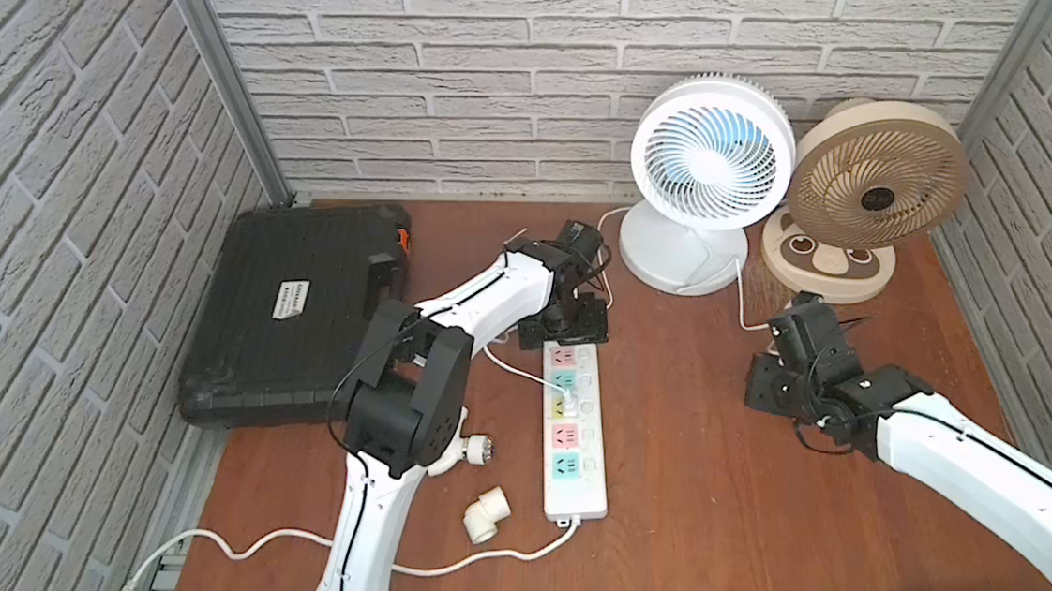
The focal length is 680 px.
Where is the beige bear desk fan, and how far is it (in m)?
(869, 181), 0.923 m
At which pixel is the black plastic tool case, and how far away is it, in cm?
(299, 306), 98.6 cm
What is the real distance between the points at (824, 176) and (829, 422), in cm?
42.6
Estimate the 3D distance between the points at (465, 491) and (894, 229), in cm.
71.1
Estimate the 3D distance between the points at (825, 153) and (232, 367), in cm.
85.0
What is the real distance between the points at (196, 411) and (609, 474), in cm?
55.1
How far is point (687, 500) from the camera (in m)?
0.89
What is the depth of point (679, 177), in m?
0.95
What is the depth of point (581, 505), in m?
0.86
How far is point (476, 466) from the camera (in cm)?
90.8
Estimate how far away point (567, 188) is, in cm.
125.3
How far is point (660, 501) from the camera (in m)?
0.89
